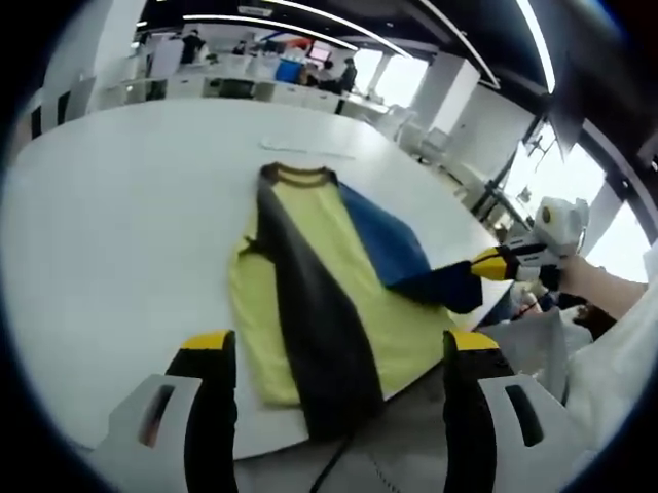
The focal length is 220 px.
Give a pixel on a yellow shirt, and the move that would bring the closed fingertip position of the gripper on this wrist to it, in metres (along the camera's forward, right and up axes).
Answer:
(308, 257), offset (0.156, -0.035, 0.028)

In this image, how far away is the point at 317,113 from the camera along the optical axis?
991 millimetres

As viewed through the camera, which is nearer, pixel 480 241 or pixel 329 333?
pixel 329 333

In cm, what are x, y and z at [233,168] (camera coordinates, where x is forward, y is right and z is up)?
(39.3, -21.2, 14.6)

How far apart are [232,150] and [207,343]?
48.7 cm

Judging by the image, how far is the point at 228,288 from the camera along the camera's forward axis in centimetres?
22.2

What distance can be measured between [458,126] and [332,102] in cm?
358.0

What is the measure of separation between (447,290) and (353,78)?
16.993ft

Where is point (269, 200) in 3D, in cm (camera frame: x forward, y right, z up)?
(33.4, -10.9, 6.3)

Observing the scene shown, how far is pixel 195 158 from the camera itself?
1.226 ft

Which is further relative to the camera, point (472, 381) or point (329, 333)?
point (329, 333)

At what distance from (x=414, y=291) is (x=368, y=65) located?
6.99 metres

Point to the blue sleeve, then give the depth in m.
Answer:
(396, 252), 0.373 m

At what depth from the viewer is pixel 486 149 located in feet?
11.88

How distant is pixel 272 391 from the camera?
6.17 inches

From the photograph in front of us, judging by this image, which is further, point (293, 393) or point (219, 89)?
point (219, 89)

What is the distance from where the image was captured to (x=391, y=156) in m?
0.84

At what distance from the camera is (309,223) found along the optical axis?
35.3cm

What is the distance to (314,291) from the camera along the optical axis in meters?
0.25

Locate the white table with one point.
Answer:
[113, 215]
